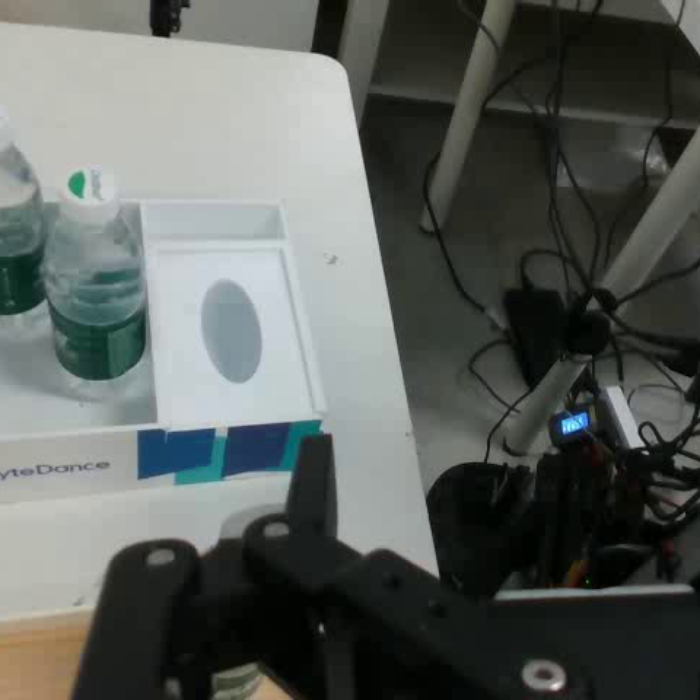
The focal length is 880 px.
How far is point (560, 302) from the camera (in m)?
1.978
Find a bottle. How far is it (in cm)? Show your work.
Location: (95, 288)
Edges: (47, 289), (142, 279)
Apparent size = √((142 - 47)² + (289 - 279)²) = 96 px
Physical size ≈ 5.8 cm
Distance = focal length × physical size / apparent size = 880 × 5.8 / 96 = 53.2 cm
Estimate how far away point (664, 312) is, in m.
2.082
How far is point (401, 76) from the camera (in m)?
2.029
